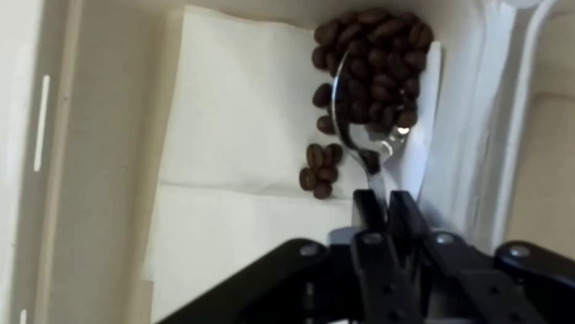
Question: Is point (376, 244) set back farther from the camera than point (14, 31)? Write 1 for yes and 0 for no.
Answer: 0

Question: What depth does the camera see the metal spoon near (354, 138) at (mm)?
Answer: about 190 mm

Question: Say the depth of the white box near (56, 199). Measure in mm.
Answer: about 182 mm

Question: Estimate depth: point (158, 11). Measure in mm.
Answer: about 193 mm

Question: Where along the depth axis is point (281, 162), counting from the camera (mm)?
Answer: about 201 mm

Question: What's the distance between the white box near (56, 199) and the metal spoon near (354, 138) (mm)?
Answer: about 123 mm

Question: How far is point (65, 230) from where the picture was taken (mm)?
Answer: about 186 mm

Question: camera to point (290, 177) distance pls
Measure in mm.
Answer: about 202 mm

